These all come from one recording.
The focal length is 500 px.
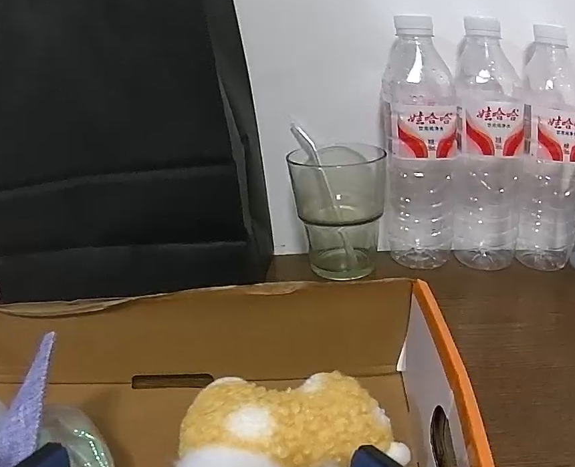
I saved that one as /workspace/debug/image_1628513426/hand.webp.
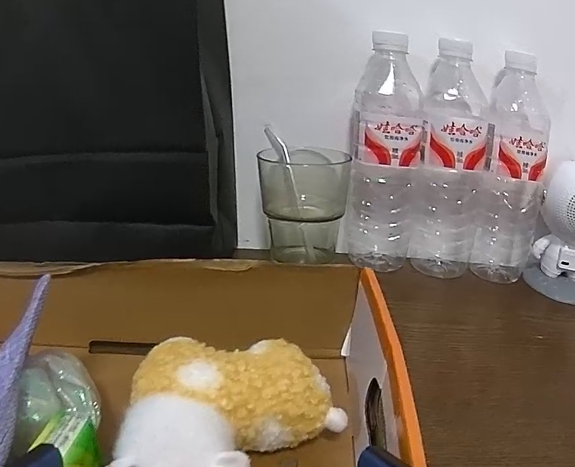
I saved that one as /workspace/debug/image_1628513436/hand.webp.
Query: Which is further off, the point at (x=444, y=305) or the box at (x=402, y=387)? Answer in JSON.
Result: {"result": "point at (x=444, y=305)"}
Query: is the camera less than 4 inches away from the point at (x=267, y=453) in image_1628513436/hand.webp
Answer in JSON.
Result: {"result": false}
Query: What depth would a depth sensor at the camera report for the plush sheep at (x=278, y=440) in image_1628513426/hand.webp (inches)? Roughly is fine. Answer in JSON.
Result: {"result_in": 8}
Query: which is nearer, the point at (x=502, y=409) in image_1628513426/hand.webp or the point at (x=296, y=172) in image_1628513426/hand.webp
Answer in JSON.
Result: {"result": "point at (x=502, y=409) in image_1628513426/hand.webp"}
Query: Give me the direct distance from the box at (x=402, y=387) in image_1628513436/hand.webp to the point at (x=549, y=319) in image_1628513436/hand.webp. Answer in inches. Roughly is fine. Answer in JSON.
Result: {"result_in": 11}
